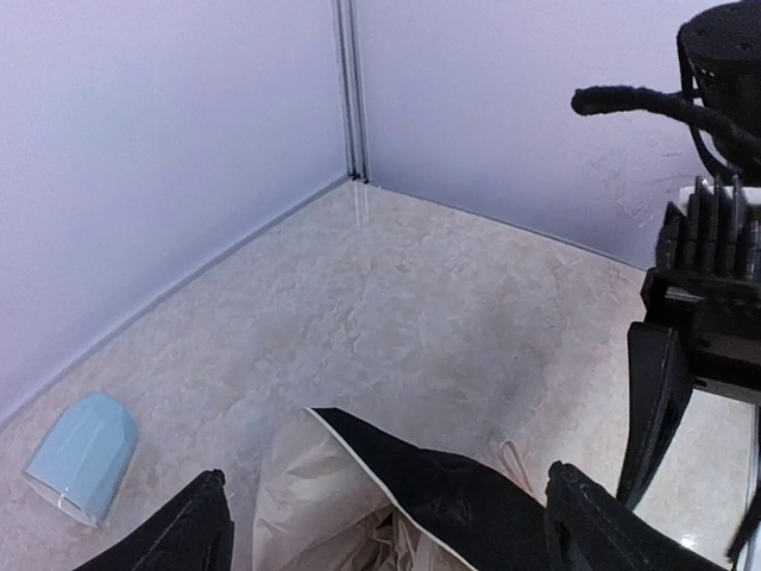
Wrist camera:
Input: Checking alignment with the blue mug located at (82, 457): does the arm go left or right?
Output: left
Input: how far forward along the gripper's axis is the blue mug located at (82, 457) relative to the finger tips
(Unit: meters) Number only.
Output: 0.114
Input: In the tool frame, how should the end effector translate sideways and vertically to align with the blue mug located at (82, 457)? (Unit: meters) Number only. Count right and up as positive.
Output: (-0.246, -0.155)
